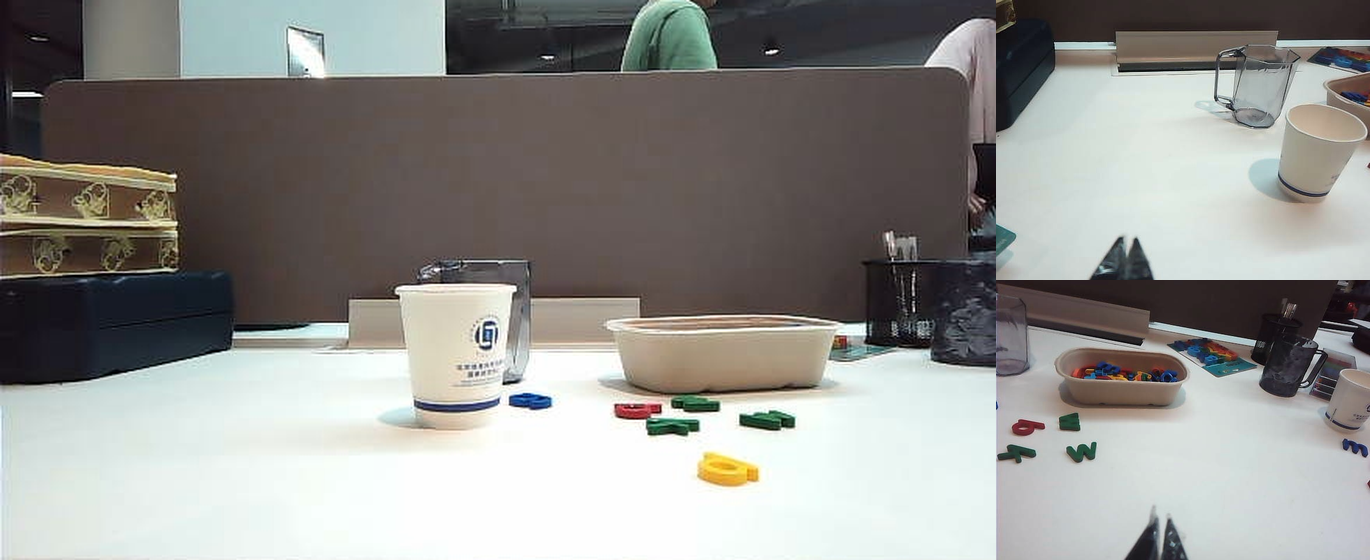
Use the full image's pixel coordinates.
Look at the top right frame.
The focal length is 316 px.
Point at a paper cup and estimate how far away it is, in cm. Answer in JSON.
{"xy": [1319, 154], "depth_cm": 29.5}
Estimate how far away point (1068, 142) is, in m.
0.412
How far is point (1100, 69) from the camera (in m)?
0.630
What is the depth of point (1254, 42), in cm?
72.5
